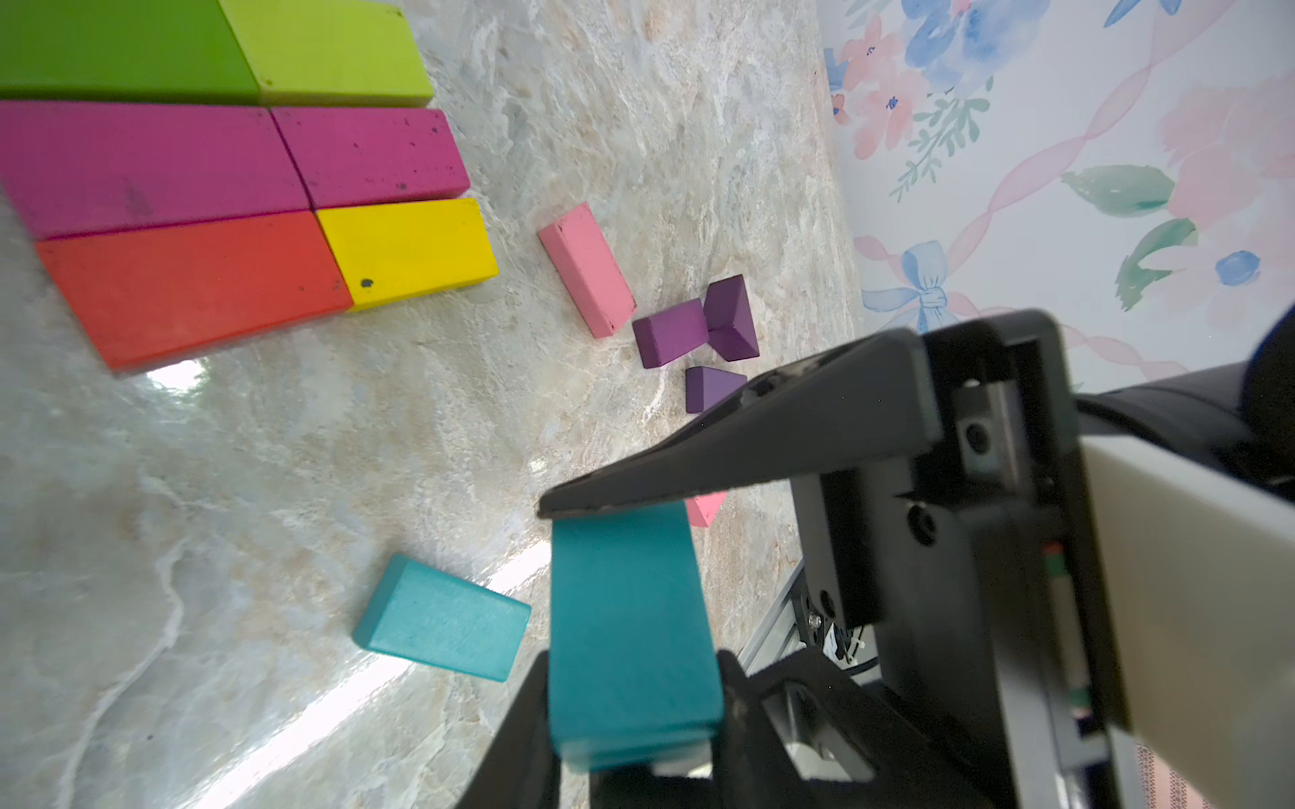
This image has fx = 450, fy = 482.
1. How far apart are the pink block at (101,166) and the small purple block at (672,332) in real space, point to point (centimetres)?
22.9 cm.
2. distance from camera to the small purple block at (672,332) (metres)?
0.281 m.
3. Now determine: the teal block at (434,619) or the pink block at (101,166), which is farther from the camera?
The teal block.
